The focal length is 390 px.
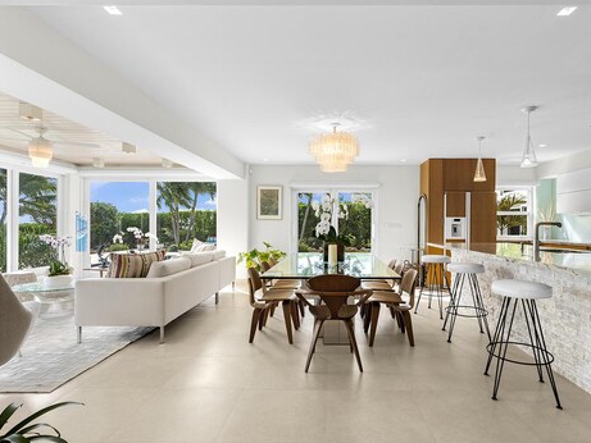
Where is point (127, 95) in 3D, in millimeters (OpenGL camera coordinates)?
(-1553, 1172, -3853)

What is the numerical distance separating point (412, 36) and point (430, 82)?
0.94 meters

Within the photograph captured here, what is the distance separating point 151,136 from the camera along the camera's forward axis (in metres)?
4.51

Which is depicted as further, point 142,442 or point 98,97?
point 98,97

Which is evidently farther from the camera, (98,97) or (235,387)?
(98,97)

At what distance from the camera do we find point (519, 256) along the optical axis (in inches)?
128

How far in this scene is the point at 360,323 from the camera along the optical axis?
4.59 meters

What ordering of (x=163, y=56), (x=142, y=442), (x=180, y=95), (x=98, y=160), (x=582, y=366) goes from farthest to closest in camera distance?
1. (x=98, y=160)
2. (x=180, y=95)
3. (x=163, y=56)
4. (x=582, y=366)
5. (x=142, y=442)

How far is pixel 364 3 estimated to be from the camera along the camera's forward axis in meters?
1.71

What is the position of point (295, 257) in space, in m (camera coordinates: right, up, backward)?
(0.01, -0.48, -5.10)

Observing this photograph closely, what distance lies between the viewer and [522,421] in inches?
86.7

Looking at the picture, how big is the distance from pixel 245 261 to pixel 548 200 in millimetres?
6319

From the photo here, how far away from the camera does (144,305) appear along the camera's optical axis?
156 inches

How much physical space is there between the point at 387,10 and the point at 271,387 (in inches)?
104

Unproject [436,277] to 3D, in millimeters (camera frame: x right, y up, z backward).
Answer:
(2584, -1023, -6928)

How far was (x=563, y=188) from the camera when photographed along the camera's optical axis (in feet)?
22.8

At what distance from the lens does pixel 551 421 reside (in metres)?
2.19

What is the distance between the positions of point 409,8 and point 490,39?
0.76m

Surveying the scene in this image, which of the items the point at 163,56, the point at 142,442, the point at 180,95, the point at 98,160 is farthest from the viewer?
the point at 98,160

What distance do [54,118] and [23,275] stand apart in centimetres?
228

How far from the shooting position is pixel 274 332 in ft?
14.0

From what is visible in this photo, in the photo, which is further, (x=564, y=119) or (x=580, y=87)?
(x=564, y=119)

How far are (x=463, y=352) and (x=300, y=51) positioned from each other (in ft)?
9.67
